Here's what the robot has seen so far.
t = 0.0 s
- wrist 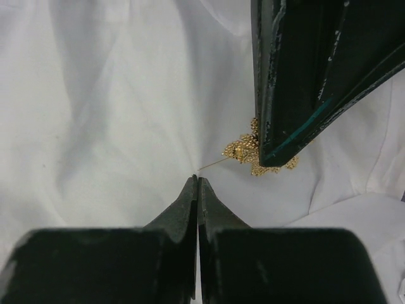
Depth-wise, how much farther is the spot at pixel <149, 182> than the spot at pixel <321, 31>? Close to 8.0 centimeters.
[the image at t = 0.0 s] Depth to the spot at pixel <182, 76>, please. Estimated at 17.3 centimeters.
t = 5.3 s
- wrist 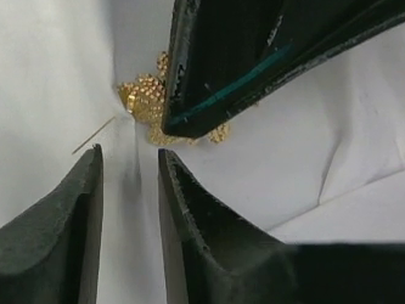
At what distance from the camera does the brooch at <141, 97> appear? The depth is 15.9 centimeters.
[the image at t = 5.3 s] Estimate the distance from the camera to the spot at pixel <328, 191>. Depth: 21.2 centimeters.
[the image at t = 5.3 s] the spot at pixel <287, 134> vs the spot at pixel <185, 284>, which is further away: The spot at pixel <287, 134>.
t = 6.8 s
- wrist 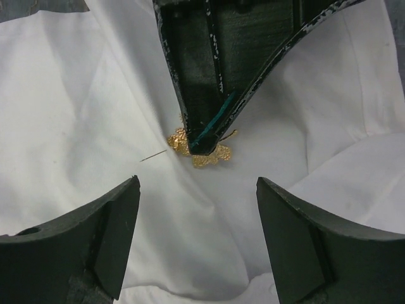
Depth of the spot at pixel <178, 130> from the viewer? Depth: 18.0 centimeters.
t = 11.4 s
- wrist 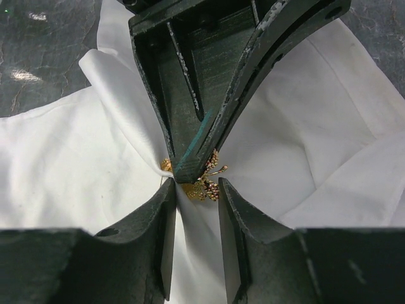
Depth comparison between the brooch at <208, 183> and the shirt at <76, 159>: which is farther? The shirt, by depth.
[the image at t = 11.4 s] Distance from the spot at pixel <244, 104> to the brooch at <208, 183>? Best guess: 5.9 centimeters.
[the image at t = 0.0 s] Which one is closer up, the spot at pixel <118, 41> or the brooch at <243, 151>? The brooch at <243, 151> sits closer.
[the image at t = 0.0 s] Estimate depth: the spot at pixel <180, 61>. Depth: 17.3 centimeters.
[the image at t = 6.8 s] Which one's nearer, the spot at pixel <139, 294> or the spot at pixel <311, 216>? The spot at pixel <311, 216> is nearer.
